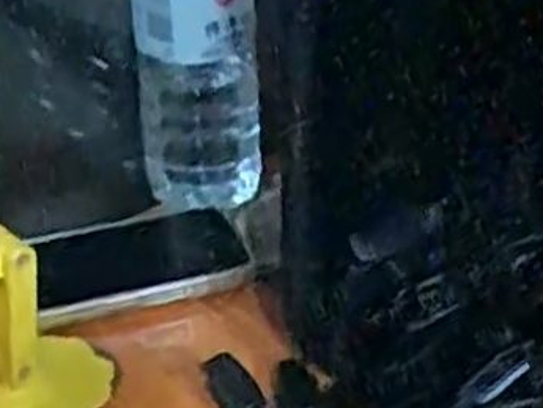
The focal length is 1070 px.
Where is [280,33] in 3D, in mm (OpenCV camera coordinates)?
(5, -98, 617)

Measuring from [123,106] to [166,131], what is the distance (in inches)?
3.61

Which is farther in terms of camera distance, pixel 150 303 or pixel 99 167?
pixel 99 167

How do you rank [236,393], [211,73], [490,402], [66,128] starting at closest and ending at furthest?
1. [490,402]
2. [236,393]
3. [211,73]
4. [66,128]

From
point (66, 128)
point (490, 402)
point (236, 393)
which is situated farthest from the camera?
point (66, 128)

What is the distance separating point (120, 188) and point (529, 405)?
0.49m

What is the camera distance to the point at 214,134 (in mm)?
642

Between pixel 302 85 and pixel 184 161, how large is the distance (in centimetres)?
9.3

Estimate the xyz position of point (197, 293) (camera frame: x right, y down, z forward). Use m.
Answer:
(-0.039, 0.047, 0.562)

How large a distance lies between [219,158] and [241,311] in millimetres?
132

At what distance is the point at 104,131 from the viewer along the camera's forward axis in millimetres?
755

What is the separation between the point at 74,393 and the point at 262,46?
0.774ft

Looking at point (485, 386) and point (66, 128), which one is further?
point (66, 128)

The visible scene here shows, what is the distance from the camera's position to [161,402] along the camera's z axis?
499 mm

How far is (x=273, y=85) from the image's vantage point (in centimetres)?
62.9

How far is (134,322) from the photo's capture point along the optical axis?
546mm

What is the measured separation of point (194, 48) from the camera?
0.60 metres

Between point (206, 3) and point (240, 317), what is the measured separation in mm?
173

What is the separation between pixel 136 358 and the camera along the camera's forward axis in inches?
21.01

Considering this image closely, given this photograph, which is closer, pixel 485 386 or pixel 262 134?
pixel 485 386

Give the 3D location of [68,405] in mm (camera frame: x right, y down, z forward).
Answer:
(-93, 92, 486)

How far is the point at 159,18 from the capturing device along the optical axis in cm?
61.6

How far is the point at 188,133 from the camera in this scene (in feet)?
2.12
